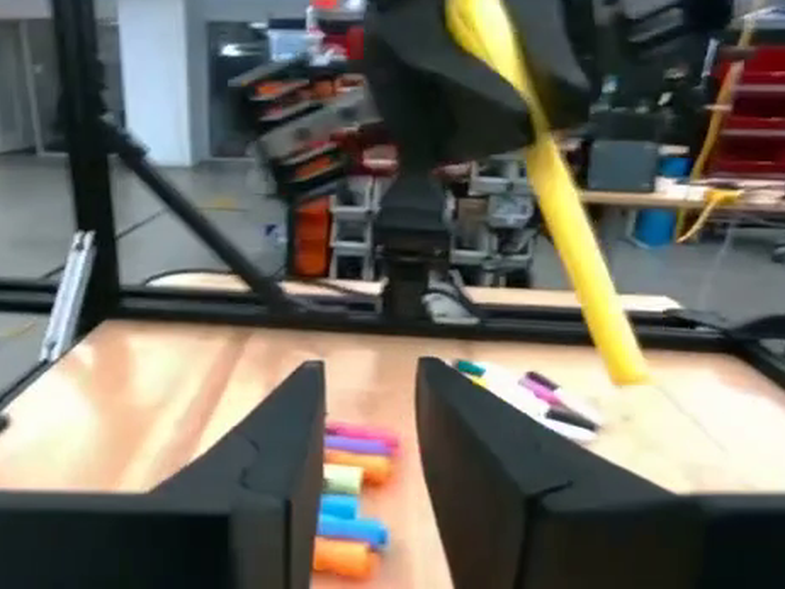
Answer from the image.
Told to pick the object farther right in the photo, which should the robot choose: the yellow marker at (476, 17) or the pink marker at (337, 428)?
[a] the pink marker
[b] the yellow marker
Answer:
b
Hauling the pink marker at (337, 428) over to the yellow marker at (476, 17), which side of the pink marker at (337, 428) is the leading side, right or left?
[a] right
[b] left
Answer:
a
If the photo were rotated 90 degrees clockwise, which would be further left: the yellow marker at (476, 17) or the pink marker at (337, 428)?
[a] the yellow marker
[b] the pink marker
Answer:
b
